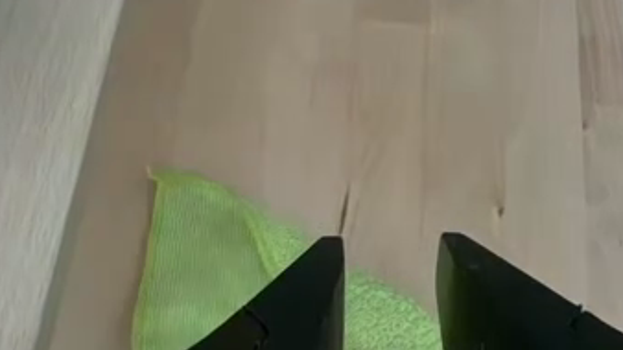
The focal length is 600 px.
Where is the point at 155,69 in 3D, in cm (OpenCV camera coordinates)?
(-9.1, -6.2, 35.3)

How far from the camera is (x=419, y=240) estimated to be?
1.073 ft

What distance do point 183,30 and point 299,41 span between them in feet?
0.230

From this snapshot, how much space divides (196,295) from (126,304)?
0.038 m

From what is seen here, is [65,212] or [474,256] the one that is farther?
[65,212]

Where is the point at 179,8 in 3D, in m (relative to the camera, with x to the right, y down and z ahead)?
(-0.080, -0.102, 0.364)

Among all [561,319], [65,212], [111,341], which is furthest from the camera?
[111,341]

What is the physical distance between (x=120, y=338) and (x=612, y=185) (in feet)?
0.933

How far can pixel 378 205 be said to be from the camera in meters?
0.332

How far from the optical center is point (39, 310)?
17.5 centimetres

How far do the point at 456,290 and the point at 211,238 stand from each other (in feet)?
0.806

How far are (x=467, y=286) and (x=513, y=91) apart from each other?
293 millimetres

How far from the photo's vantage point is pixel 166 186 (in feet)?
1.084

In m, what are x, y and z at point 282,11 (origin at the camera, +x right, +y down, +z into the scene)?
(-0.017, -0.100, 0.364)

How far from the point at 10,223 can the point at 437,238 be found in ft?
0.712

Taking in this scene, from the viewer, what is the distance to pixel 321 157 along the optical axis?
339 mm

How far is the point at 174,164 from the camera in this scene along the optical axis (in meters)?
0.338

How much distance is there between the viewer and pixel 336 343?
0.091 meters

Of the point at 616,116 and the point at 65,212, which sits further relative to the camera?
the point at 616,116

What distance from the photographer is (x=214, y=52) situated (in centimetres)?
35.7

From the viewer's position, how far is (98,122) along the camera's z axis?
0.197 metres

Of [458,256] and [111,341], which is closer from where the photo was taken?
[458,256]

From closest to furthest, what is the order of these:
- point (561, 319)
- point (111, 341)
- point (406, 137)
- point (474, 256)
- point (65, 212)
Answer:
1. point (561, 319)
2. point (474, 256)
3. point (65, 212)
4. point (111, 341)
5. point (406, 137)
